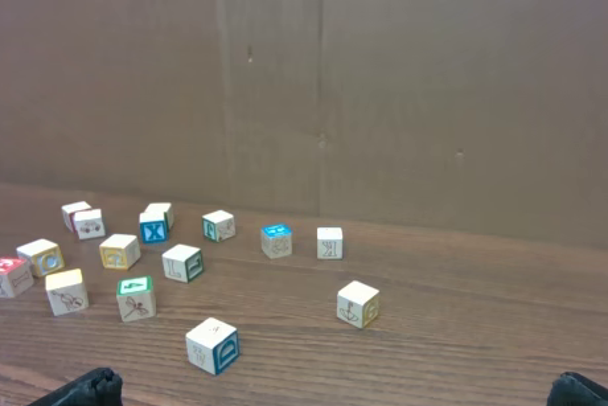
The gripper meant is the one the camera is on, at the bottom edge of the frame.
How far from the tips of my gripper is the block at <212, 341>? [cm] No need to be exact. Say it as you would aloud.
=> Twenty-seven centimetres.
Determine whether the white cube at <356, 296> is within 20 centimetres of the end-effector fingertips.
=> No.
